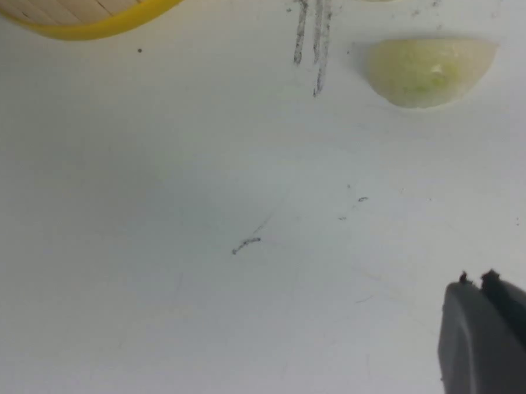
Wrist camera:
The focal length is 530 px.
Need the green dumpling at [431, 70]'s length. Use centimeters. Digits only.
5.3
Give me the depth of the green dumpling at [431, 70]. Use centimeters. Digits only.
22.9
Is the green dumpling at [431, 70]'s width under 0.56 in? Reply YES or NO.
NO
